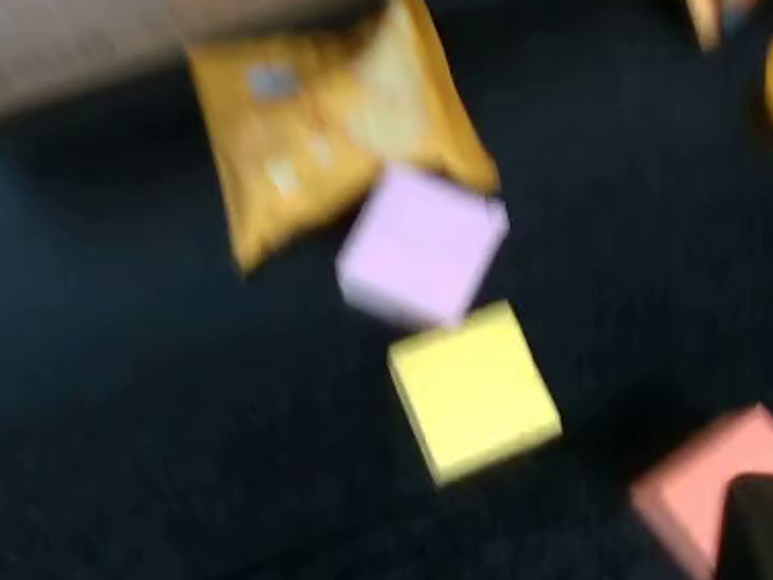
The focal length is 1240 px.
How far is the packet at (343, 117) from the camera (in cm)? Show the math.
True size ~ 7.3 cm
Edges: (214, 159), (453, 82)
Size in pixels = sqrt((453 - 214)**2 + (159 - 82)**2) = 251 px
Distance from the camera = focal length * true size / size in pixels = 1240 * 7.3 / 251 = 36.1 cm
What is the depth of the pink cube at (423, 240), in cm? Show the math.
True size ~ 4.3 cm
Edges: (387, 317), (451, 184)
Size in pixels = sqrt((451 - 387)**2 + (317 - 184)**2) = 148 px
Distance from the camera = focal length * true size / size in pixels = 1240 * 4.3 / 148 = 36.0 cm
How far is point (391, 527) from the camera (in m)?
0.35
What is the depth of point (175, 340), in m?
0.36
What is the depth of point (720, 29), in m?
0.38
